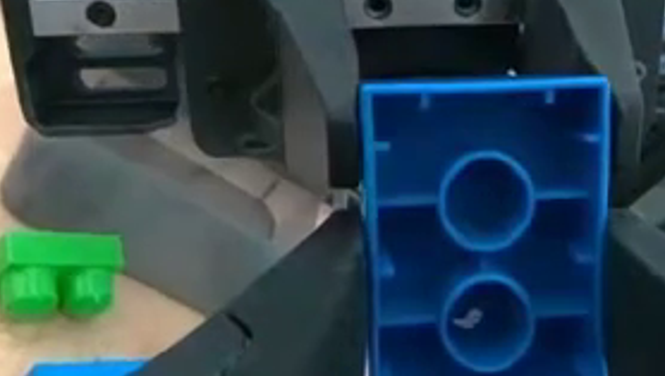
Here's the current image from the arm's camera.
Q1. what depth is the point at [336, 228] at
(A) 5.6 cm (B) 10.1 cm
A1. B

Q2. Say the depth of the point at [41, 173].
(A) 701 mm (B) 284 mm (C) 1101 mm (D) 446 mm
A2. D

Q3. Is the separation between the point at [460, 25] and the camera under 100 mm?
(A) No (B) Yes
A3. A

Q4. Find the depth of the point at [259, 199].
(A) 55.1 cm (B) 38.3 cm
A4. A

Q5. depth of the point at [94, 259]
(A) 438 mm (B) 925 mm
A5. A

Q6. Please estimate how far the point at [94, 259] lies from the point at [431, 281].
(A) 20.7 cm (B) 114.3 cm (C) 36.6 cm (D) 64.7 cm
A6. C

